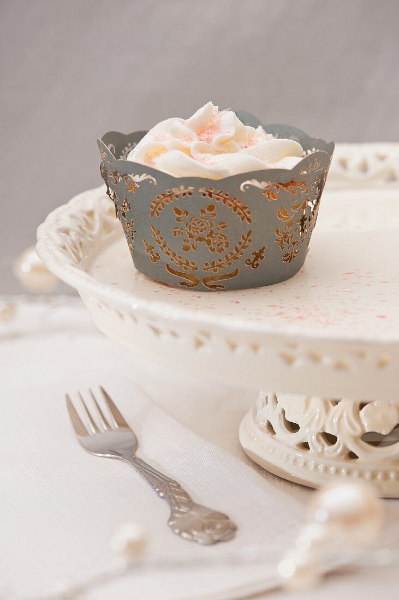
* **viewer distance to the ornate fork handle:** 365 millimeters.
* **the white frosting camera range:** 395 millimeters.
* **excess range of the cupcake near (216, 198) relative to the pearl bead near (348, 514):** 77 millimeters.
